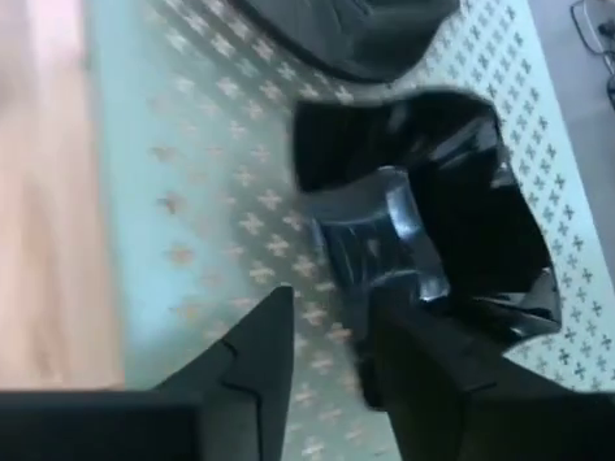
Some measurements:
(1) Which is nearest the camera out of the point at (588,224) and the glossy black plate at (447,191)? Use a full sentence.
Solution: Of the point at (588,224) and the glossy black plate at (447,191), the shallower in depth is the glossy black plate at (447,191).
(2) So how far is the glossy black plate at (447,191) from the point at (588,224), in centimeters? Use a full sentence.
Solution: The glossy black plate at (447,191) and the point at (588,224) sit about 14.2 cm from each other.
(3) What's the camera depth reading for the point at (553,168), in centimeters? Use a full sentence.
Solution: The point at (553,168) appears at a camera distance of 21.5 cm.
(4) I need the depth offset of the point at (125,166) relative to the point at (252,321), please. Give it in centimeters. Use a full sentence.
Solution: The range offset of the point at (125,166) beyond the point at (252,321) is 3.7 cm.
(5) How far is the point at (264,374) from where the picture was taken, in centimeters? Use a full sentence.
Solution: The point at (264,374) is at a depth of 6.5 cm.
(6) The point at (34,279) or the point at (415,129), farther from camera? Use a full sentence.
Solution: Checking the point at (34,279) against the point at (415,129), the farther from the camera turns out to be the point at (34,279).
